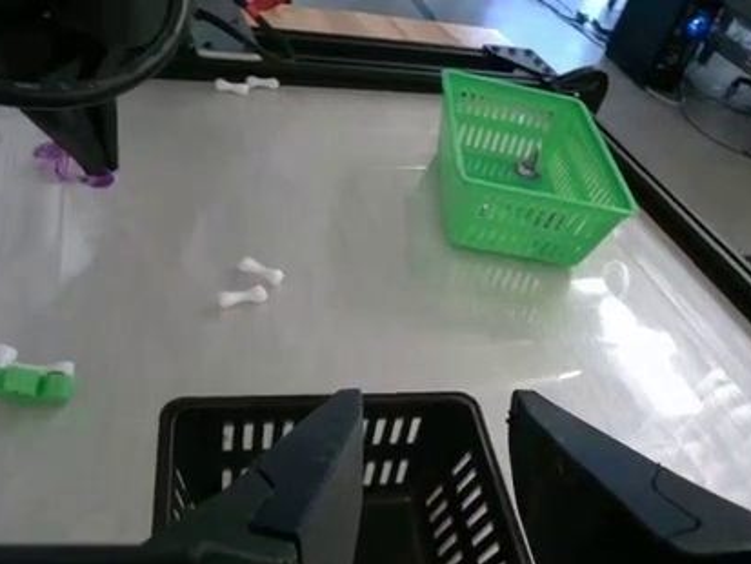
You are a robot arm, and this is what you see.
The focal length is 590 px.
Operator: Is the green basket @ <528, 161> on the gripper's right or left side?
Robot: right
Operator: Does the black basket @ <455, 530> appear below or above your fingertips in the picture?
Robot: below
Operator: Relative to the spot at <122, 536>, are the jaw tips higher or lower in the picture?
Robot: higher
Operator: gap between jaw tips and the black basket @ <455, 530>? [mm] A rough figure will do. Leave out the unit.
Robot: 125
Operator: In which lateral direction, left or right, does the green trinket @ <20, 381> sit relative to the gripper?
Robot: left
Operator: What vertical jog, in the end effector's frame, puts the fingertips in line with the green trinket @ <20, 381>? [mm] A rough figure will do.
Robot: 47 down
